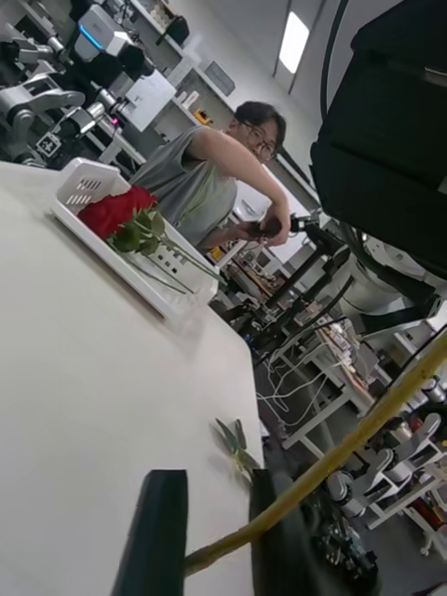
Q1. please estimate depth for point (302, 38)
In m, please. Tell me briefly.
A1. The camera is separated from point (302, 38) by 4.29 m.

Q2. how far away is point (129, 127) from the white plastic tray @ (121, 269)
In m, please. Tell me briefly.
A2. Measured point to point, the white plastic tray @ (121, 269) and point (129, 127) are 2.68 m apart.

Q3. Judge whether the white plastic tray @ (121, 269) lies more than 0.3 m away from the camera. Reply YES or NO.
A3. YES

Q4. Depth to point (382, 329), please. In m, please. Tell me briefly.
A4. The z-distance from the camera to point (382, 329) is 0.47 m.

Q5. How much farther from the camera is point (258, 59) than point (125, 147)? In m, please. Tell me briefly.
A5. The front-to-back separation from point (125, 147) back to point (258, 59) is 2.39 m.

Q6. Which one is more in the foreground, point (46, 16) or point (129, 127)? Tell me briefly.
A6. Between point (46, 16) and point (129, 127), the lens is nearest to point (129, 127).

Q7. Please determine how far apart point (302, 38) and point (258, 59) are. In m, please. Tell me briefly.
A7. The vector from point (302, 38) to point (258, 59) has a length of 1.08 m.

